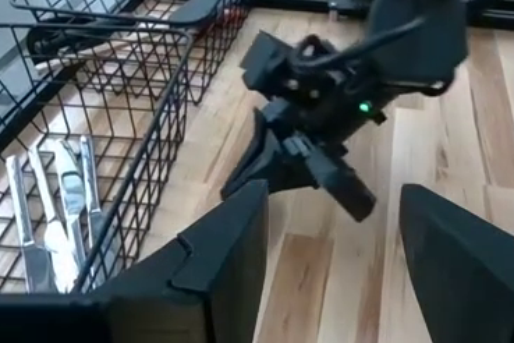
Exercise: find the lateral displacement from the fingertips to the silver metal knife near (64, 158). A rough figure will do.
Estimate: 10 inches to the left.
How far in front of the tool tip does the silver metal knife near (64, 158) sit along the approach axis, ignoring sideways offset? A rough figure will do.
13 inches forward.
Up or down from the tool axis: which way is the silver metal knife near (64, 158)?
Go down.
